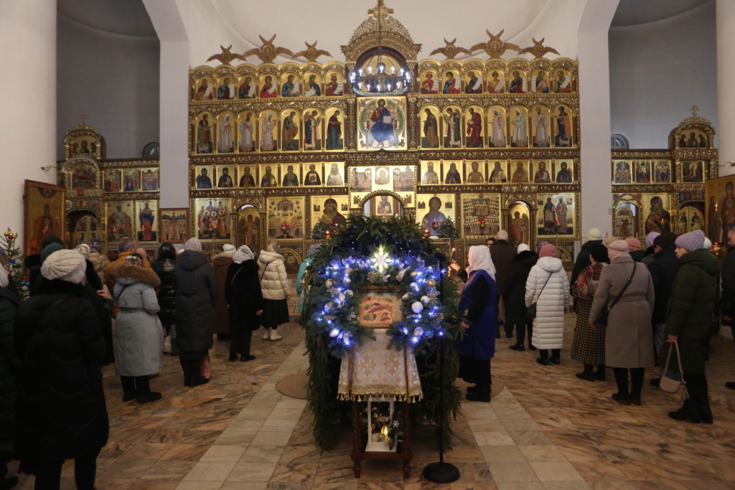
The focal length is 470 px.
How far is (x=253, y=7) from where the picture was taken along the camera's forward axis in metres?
20.9

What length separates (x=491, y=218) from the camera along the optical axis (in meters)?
16.1

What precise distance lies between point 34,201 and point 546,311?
396 inches

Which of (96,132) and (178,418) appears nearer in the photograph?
(178,418)

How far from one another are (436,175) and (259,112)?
651cm

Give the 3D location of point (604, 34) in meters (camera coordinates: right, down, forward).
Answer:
(8.21, -7.30, 16.39)

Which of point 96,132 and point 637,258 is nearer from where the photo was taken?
point 637,258

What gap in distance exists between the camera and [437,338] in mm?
3654

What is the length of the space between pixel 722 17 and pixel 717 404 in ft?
34.3

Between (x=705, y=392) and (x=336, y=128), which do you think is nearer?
(x=705, y=392)

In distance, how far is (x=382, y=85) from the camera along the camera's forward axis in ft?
44.6

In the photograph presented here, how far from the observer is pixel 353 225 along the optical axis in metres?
4.00

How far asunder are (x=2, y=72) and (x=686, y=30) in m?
24.2

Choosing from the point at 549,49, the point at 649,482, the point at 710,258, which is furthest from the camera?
the point at 549,49

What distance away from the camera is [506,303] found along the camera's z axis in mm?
7730

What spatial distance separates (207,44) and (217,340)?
1453 cm

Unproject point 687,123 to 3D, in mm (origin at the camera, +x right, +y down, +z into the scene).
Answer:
(11110, -4205, 16359)

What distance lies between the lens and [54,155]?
413 inches

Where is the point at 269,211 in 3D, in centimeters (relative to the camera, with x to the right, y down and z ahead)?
(-341, -115, 1642)

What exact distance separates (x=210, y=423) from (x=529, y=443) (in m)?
3.04

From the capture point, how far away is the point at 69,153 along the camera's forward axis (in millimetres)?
17094

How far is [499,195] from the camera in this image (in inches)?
636

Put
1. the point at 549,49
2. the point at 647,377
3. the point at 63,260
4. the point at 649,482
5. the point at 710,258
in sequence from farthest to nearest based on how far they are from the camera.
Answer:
1. the point at 549,49
2. the point at 647,377
3. the point at 710,258
4. the point at 649,482
5. the point at 63,260
